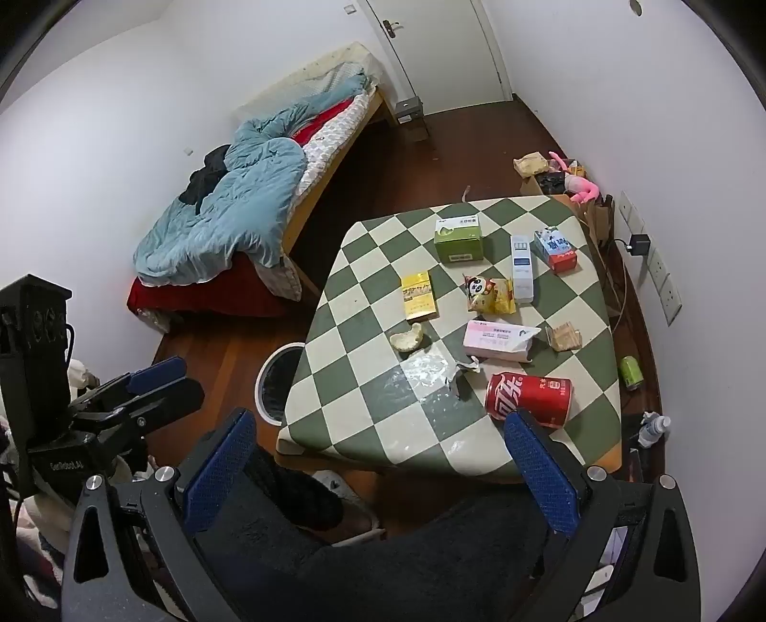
> Grasp planning: width of the yellow box?
about 0.054 m
> Which is nearer to us in this shot, the red can or the yellow box?
the red can
